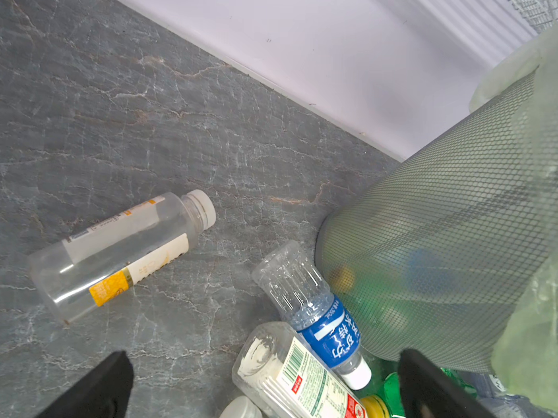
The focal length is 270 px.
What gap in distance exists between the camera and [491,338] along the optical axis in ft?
0.706

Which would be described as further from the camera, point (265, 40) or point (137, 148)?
point (265, 40)

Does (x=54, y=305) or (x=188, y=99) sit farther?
(x=188, y=99)

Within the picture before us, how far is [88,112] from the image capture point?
28.2cm

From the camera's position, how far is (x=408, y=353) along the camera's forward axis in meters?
0.093

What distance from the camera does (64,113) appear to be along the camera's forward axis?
0.268 m

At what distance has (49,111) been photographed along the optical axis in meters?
0.261

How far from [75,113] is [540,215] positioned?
399 mm

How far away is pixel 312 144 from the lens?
45.7 cm

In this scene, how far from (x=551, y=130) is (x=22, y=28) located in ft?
1.558

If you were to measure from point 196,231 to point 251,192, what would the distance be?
122mm

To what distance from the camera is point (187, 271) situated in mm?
277

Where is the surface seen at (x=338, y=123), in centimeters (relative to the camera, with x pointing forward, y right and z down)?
(51.5, 10.8, -14.8)

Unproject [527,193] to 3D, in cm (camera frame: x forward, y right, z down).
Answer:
(17.8, 15.1, -0.9)

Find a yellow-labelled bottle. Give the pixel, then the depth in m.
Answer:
[121, 253], 0.203 m

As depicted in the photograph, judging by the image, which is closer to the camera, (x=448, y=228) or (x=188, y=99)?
(x=448, y=228)

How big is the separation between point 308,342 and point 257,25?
0.418 metres

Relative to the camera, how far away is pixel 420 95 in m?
0.500
